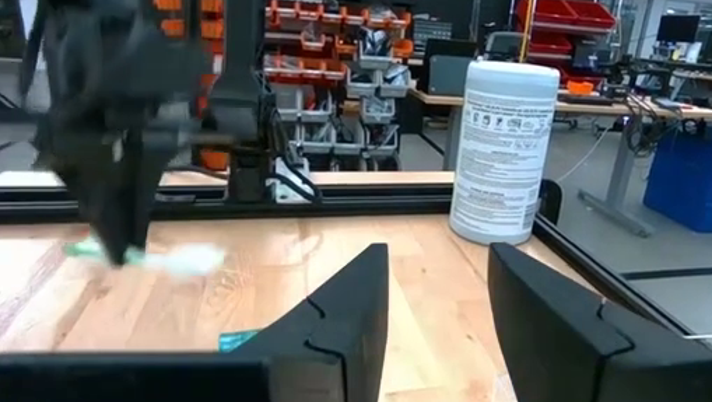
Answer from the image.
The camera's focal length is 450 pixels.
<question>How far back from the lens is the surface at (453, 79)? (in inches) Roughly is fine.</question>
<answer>Maybe 84 inches.</answer>
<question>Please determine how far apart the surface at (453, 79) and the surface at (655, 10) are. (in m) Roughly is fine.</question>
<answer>The distance is about 4.17 metres.</answer>
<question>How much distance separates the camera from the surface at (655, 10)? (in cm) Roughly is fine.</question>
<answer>It's 470 centimetres away.</answer>
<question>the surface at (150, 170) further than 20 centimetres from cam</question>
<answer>yep</answer>
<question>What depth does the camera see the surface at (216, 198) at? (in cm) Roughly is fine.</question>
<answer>The camera is 61 centimetres from the surface at (216, 198).</answer>
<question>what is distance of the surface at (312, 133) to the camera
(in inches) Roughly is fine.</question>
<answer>I'd estimate 88 inches.</answer>
